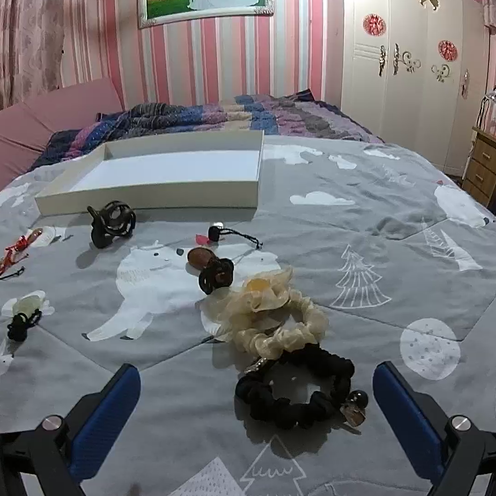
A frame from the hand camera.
[request] With the gripper fingers opening to 60 mm, is the cream scrunchie at (242, 313) too wide to fit between them? Yes or no?
[reply] yes
[request] Look at the cream scrunchie at (242, 313): is the black scrunchie at (324, 365) to its left or its right in the photo?
[reply] right
